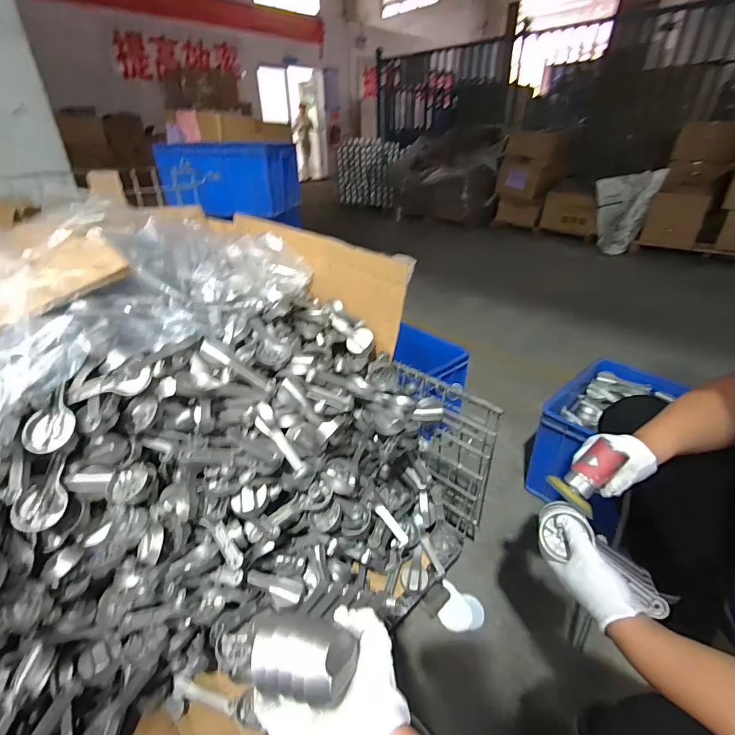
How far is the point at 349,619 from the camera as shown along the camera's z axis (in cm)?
33.8

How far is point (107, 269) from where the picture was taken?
637mm

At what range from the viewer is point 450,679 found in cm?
76.7

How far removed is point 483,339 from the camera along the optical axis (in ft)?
6.56

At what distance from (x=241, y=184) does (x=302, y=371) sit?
4.400 feet

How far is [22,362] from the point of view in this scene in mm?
513

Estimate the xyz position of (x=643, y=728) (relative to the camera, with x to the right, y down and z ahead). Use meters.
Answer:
(0.267, 0.350, 0.381)

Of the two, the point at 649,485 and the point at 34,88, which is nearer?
the point at 649,485

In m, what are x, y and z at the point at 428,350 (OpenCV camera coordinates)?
(0.232, -0.065, 1.486)

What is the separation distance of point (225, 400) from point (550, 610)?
2.732 feet

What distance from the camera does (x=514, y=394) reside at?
70.77 inches

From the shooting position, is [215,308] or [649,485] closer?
[649,485]

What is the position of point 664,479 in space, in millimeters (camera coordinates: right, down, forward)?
(442, 166, 584)

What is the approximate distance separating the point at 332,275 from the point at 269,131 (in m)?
1.65

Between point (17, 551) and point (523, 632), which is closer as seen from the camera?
point (17, 551)

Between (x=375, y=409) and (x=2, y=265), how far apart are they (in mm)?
633

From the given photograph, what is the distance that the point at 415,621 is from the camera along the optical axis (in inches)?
33.41

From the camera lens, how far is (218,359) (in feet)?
2.04

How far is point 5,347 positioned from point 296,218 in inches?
62.63

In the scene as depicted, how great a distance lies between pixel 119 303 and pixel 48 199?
500 mm

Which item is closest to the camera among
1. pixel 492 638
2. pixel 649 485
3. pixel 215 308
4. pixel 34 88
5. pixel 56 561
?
pixel 56 561

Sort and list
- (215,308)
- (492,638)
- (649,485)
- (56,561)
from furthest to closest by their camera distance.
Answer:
(492,638) → (215,308) → (649,485) → (56,561)

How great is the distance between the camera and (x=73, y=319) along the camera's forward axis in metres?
0.55
